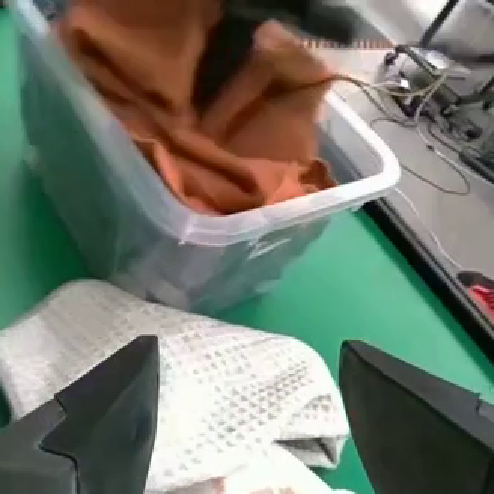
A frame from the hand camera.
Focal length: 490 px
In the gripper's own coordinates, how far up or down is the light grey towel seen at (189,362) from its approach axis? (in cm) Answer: down 9
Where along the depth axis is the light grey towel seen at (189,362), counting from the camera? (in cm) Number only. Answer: 27
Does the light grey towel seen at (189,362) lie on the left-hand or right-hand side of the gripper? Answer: left
